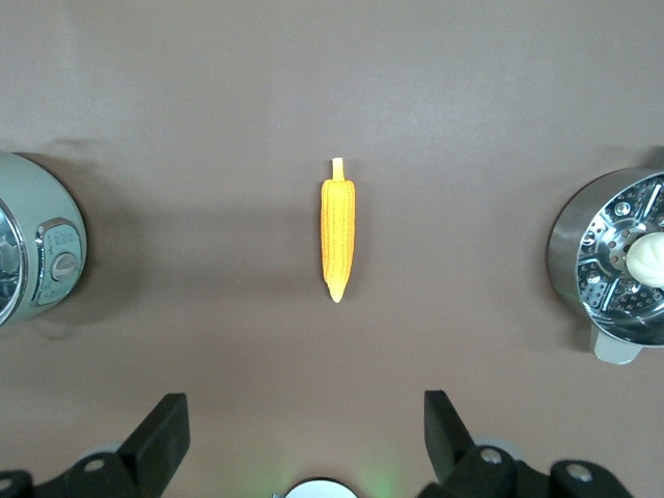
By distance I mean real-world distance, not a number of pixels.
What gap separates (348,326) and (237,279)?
190mm

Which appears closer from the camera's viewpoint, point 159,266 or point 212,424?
point 159,266

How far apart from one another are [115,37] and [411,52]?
1.347 feet

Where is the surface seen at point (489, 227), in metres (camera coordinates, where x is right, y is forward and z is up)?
(0.227, 0.589, 0.034)

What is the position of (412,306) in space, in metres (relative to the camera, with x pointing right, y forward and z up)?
(0.121, 0.625, -0.087)

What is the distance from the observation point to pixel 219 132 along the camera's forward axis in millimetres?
578

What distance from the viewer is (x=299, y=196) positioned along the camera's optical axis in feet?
1.950

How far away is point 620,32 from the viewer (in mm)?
521

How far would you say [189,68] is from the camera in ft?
1.835

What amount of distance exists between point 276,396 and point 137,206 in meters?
0.379

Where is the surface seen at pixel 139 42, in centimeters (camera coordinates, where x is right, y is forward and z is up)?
(-27.2, 55.5, 29.1)

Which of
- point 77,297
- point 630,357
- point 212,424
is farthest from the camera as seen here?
point 212,424

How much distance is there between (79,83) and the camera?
22.51 inches

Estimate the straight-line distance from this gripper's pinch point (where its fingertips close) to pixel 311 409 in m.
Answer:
0.556

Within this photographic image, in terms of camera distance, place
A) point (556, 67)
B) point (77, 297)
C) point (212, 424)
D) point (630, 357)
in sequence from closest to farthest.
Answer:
point (556, 67), point (630, 357), point (77, 297), point (212, 424)

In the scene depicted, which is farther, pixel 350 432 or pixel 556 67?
pixel 350 432

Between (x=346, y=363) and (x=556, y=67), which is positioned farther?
(x=346, y=363)

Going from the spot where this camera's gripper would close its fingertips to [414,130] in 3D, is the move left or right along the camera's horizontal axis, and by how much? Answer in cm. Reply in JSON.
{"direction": "right", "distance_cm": 12.3}

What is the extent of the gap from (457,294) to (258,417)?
0.393 m

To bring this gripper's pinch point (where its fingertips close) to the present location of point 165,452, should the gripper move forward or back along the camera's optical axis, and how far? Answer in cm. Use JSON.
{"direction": "back", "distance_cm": 3.5}

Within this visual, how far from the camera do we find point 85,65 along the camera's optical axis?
0.566 metres

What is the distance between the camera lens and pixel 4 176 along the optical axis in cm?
49.5

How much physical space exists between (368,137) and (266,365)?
1.303 feet

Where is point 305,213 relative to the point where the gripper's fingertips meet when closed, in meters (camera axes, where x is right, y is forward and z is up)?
(-0.033, 0.436, 0.116)

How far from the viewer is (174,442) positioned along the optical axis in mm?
138

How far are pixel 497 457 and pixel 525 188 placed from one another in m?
0.544

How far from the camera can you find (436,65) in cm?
54.2
